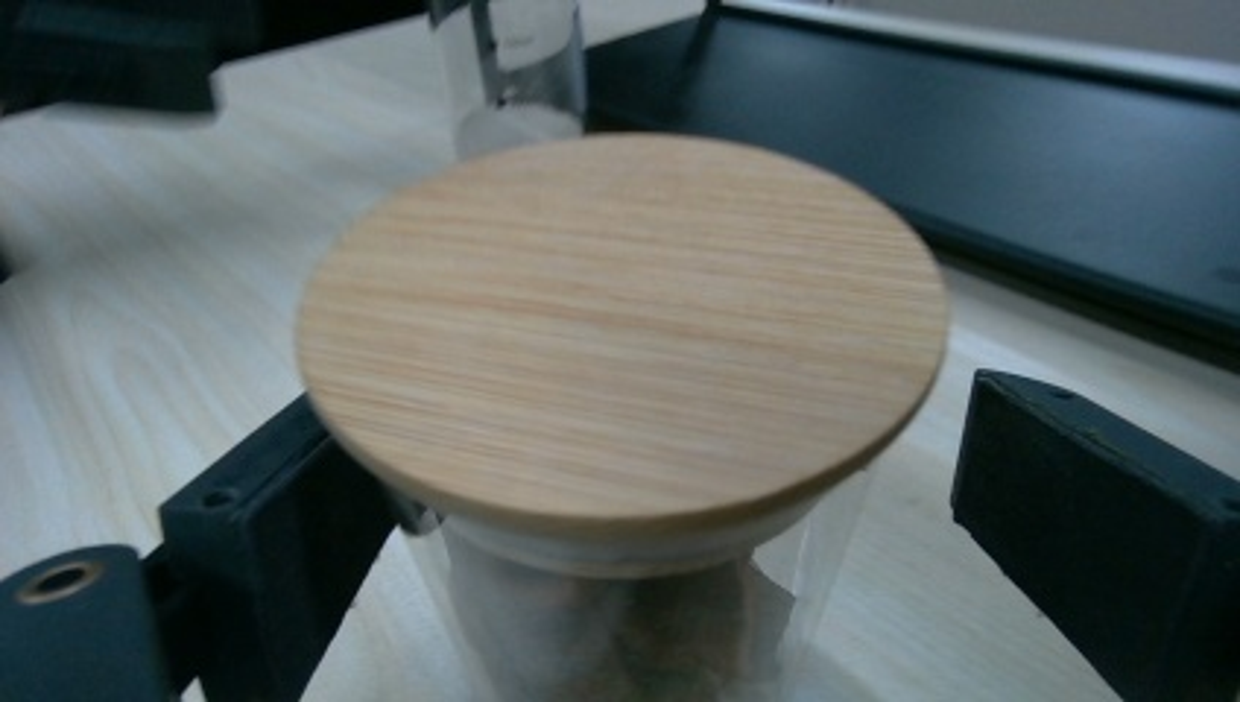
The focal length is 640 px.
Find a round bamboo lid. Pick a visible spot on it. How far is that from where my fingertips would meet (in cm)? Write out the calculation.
Where the fingertips would meet: at (669, 389), depth ≈ 11.2 cm
Round bamboo lid: at (621, 326), depth ≈ 6.3 cm
Forward = object depth − fingertip depth = 6.3 − 11.2 = -4.9 cm
Right of the fingertips ≈ -0.9 cm
Down from the fingertips ≈ -0.9 cm
Distance = √(forward² + right² + down²) = √((-4.9)² + (-0.9)² + (-0.9)²) = 5.1 cm
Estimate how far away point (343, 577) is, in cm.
7.4
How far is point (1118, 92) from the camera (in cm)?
30.6
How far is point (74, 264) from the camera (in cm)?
24.3
